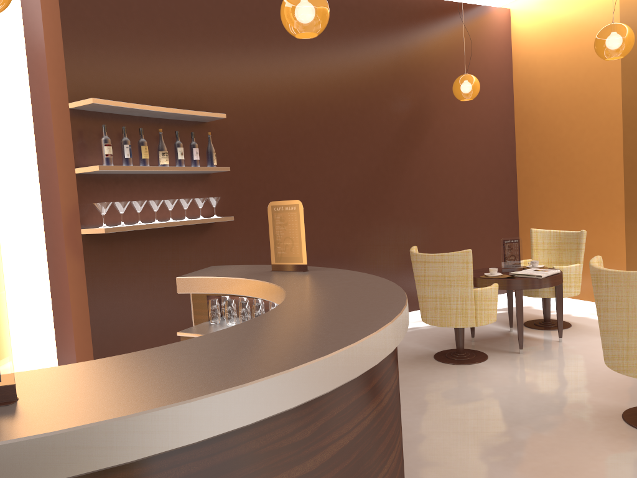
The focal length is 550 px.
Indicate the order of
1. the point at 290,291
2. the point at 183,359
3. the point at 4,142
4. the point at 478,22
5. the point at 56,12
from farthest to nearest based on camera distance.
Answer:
the point at 478,22 > the point at 4,142 > the point at 56,12 > the point at 290,291 > the point at 183,359

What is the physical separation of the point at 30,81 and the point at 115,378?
445 centimetres

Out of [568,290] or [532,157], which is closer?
[568,290]

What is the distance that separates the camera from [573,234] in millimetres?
5916

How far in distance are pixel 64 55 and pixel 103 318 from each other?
1847mm

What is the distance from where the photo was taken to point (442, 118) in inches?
265

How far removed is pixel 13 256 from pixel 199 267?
1421mm

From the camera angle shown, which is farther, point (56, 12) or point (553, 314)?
point (553, 314)

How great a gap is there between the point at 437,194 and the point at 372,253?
1.19m

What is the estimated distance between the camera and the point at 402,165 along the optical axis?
6440 mm

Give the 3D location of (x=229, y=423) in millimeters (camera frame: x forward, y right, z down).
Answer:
(1246, -200, 417)

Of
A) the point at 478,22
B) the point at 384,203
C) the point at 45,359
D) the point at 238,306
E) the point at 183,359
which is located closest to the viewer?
the point at 183,359

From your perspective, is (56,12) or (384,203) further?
(384,203)

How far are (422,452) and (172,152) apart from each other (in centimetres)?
297

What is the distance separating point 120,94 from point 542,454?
3733mm

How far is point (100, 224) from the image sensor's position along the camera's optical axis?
3.98 m

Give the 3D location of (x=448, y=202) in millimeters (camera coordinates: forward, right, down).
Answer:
(6804, 1600, -449)

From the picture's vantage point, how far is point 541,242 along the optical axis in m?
6.19

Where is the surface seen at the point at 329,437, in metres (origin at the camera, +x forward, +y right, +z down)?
(1.54, 0.03, 0.55)

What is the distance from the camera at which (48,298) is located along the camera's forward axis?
4482 mm

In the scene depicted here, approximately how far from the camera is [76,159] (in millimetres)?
3831

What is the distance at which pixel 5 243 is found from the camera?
414cm

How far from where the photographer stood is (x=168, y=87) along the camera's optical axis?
14.8 feet
